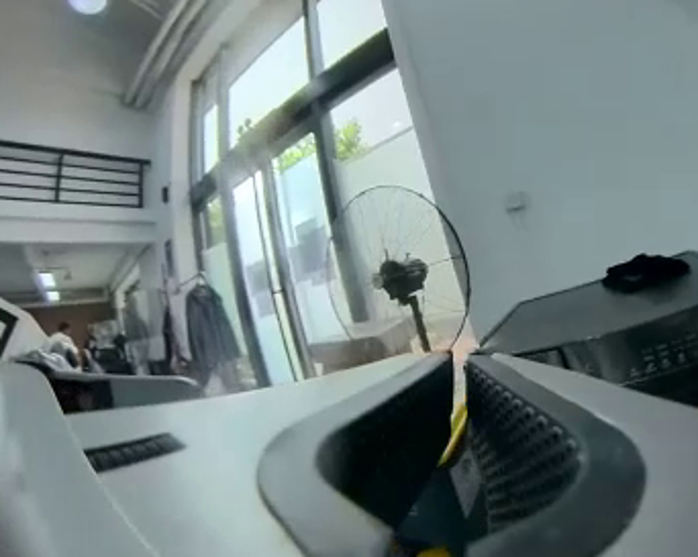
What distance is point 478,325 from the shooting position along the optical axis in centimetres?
139.5

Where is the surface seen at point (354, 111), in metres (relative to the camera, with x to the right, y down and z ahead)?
(-0.024, -1.244, 2.173)

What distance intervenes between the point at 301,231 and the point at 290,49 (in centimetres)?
179.7

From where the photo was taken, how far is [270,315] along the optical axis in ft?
10.405

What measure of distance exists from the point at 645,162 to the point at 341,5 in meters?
2.779

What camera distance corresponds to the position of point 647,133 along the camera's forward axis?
0.716 m

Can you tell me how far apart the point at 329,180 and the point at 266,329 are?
166.7 centimetres

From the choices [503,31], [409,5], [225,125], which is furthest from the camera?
[225,125]

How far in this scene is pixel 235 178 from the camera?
3.337 meters

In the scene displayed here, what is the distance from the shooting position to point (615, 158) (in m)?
0.833

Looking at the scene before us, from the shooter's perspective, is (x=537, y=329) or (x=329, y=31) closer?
(x=537, y=329)

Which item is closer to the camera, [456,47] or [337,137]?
[456,47]

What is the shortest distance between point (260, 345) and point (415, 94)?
285.7 cm

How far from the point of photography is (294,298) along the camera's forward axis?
2.848 meters

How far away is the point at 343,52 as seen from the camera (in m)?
2.172

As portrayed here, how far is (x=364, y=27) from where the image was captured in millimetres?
2001

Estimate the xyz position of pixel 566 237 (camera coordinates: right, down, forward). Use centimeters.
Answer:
(86.7, -13.2, 104.2)

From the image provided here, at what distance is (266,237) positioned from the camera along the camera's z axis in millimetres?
2976

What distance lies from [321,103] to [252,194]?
124.5 cm

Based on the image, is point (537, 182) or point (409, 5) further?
point (409, 5)

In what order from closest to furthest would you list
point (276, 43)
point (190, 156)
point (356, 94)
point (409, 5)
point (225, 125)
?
point (409, 5), point (356, 94), point (276, 43), point (225, 125), point (190, 156)

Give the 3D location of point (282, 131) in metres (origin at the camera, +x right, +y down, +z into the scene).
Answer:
(-0.654, -1.262, 2.672)

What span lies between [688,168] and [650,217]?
0.259 m
